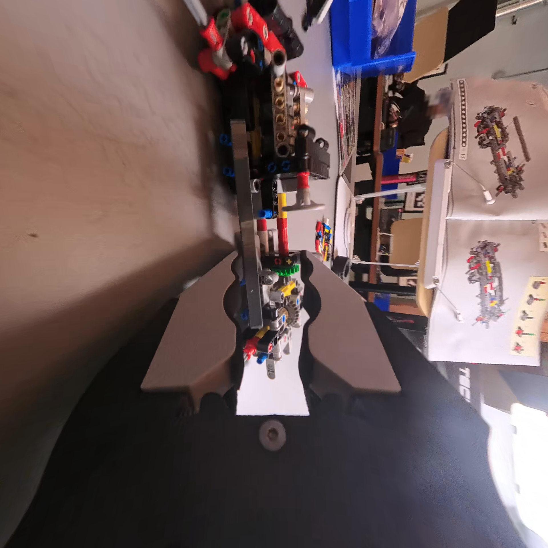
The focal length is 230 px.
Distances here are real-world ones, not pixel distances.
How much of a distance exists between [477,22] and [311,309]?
212.7 centimetres

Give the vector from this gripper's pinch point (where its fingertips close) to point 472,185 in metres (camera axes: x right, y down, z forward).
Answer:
(0.325, -0.131, 0.224)

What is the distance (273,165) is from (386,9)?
1.304 ft

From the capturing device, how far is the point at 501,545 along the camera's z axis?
0.038m

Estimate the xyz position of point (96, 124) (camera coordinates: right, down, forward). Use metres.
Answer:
(-0.061, -0.051, 0.078)

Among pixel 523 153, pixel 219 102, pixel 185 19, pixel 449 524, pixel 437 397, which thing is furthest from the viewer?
pixel 523 153

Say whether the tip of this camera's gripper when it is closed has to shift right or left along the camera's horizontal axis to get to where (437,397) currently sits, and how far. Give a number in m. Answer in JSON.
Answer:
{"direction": "right", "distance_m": 0.043}

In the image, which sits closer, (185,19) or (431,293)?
(185,19)

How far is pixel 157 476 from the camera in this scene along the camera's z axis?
4.4cm

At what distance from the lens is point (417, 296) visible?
1.363 feet

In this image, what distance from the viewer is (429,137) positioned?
3292 mm

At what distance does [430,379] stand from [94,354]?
0.110 m

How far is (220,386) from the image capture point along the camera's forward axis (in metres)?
0.070

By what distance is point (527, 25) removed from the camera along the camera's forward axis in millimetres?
3231

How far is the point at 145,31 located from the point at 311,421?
0.147 meters

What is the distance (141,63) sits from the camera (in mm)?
90

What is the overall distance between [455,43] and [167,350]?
2.206 metres

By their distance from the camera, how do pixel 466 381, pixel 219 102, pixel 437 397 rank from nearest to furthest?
pixel 437 397 < pixel 219 102 < pixel 466 381

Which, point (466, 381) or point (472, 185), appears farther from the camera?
point (466, 381)

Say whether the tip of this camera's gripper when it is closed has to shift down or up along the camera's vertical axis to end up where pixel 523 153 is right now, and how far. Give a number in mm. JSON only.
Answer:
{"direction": "up", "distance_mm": 181}

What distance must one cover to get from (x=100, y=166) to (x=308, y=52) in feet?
0.903

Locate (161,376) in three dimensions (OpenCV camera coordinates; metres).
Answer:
(-0.032, 0.029, 0.065)

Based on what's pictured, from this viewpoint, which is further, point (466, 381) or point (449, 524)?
point (466, 381)

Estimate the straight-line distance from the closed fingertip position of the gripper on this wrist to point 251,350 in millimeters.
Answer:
64

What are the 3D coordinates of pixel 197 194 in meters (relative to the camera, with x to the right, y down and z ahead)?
(-0.040, -0.042, 0.120)

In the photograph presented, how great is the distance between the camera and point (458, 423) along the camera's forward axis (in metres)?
0.055

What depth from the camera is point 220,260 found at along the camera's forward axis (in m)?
0.141
